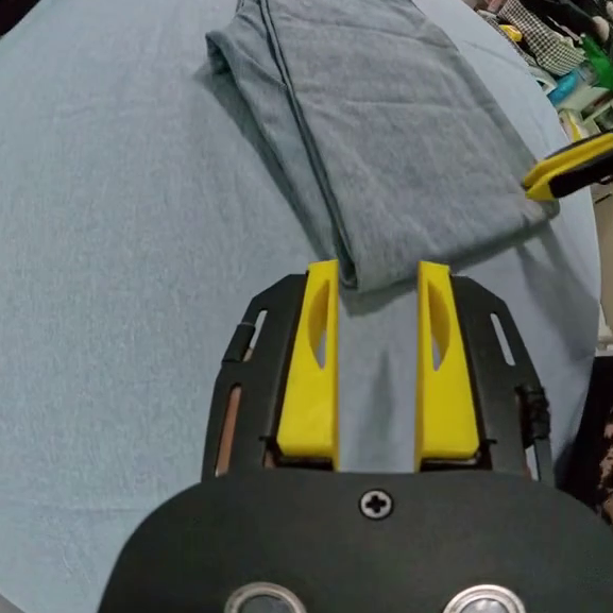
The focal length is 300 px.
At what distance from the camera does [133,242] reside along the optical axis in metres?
0.17

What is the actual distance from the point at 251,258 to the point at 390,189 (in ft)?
0.37

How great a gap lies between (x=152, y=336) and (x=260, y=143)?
14.8 centimetres

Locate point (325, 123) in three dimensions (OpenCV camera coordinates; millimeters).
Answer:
(9, -135, 199)

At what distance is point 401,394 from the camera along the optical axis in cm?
18.7

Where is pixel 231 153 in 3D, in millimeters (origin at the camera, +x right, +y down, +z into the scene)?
(-58, -105, 196)

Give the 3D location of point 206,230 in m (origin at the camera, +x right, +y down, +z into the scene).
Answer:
(-0.064, -0.046, 0.184)

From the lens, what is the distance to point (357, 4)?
26.2 cm

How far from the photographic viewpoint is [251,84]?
0.19 meters

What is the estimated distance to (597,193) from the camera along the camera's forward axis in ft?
3.99

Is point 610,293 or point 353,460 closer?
point 353,460

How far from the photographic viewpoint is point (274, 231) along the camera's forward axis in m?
0.19

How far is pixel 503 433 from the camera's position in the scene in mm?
59

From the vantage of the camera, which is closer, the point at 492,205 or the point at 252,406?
the point at 252,406

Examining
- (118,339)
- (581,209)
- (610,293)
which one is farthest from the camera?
(610,293)

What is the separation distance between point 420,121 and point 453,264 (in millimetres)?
143

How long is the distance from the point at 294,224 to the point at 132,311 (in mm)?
115

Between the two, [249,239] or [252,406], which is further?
[249,239]

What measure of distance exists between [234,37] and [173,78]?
61mm

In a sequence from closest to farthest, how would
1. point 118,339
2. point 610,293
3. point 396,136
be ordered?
1. point 118,339
2. point 396,136
3. point 610,293

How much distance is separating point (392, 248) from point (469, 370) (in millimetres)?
127

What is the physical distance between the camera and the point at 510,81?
327 millimetres

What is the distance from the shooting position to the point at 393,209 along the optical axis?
0.649 ft
